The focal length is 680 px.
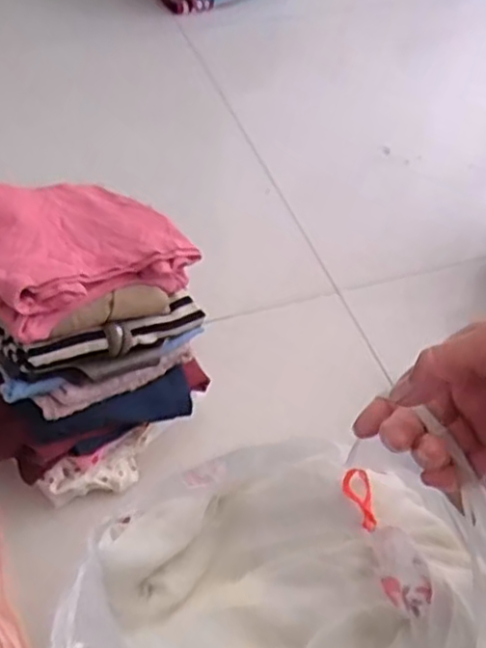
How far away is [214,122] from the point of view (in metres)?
1.354

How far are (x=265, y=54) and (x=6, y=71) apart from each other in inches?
28.27

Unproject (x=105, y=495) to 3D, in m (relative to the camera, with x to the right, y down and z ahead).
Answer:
(-0.148, 0.184, 0.732)

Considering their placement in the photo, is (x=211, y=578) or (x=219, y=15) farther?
(x=219, y=15)

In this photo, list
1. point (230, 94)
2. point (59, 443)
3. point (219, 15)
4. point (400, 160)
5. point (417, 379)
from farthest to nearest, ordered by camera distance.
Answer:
point (219, 15) > point (230, 94) > point (400, 160) > point (59, 443) > point (417, 379)

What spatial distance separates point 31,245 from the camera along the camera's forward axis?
62.5cm

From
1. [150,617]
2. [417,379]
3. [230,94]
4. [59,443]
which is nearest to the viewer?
[417,379]

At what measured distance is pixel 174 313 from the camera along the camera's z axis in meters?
0.689

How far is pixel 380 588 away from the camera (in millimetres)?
456

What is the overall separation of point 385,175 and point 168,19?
73.4 cm

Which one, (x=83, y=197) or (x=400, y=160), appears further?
(x=400, y=160)

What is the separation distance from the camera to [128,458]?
0.752 meters

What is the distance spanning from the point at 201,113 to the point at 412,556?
115.8cm

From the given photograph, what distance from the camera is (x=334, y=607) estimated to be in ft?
1.486

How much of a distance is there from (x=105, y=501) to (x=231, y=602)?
0.301 meters

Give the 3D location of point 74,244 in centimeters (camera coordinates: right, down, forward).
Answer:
(-16.0, -7.6, 64.7)

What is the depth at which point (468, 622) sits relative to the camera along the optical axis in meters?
0.416

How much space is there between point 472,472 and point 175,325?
1.294ft

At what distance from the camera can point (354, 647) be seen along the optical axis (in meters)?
0.442

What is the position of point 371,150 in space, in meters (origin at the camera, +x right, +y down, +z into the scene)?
(0.229, -0.307, 1.203)

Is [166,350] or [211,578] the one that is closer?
[211,578]

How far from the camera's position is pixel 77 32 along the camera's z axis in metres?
1.734

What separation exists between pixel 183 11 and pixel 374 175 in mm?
675
